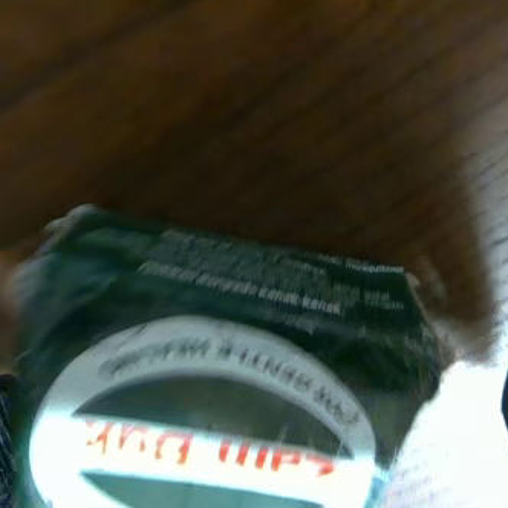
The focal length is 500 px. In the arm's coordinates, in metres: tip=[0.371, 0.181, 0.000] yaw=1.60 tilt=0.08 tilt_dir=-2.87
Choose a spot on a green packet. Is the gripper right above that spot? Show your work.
Green packet: pixel (231, 361)
Spot straight below the gripper: (251, 412)
Gap right in the picture ≈ -0.002 m
Gap up in the picture ≈ 0.021 m
Picture right, in the arm's axes = (cos(yaw), sin(yaw)) = (cos(1.60), sin(1.60)) = (-0.029, 1.000)
Picture up, in the arm's axes = (-sin(yaw), cos(yaw)) = (-1.000, -0.029)
Move = gap right × picture right + gap up × picture up = -0.002 × (-0.029, 1.000) + 0.021 × (-1.000, -0.029) = (-0.021, -0.003) m
Target = tip + move = (0.371, 0.181) + (-0.021, -0.003) = (0.350, 0.178) m
Distance to move = √((-0.021)² + (-0.003)²) = 0.021 m
Lined up (within 0.02 m)? 0.021 ≥ 0.02, so no
